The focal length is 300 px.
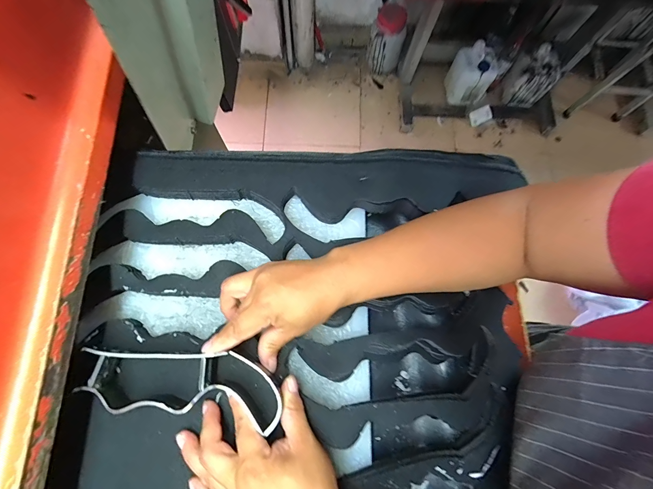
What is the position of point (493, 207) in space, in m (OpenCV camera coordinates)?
(0.163, -0.036, 0.297)

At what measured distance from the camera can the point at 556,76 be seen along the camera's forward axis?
1418 mm

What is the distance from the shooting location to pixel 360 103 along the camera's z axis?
1.65 m

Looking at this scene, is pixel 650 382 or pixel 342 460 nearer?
pixel 650 382

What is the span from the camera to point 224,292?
0.30 m

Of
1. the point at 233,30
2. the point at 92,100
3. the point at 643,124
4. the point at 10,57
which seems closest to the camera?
the point at 10,57

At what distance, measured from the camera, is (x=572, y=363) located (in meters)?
0.21

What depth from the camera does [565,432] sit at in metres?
0.20

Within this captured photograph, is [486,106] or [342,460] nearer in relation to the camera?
[342,460]

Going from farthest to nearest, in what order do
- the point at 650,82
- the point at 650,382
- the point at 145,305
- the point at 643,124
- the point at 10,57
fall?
the point at 643,124
the point at 650,82
the point at 145,305
the point at 10,57
the point at 650,382

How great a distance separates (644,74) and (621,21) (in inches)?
10.73

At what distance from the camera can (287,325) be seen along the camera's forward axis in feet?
0.92

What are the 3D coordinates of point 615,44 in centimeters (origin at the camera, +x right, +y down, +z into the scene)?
(130.2, -90.3, 136.9)

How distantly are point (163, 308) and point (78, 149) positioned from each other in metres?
0.18

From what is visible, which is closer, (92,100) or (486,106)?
(92,100)

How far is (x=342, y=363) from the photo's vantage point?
30.8 centimetres

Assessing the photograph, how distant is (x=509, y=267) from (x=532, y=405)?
0.12 m

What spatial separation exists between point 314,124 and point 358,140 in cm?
28.2

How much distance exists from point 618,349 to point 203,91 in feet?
1.66

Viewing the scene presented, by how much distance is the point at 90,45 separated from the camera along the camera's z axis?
0.29m

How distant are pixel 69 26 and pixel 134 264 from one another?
236mm

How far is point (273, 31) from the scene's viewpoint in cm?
134.4

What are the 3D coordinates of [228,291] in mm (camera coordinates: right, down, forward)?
(-99, 47, 302)
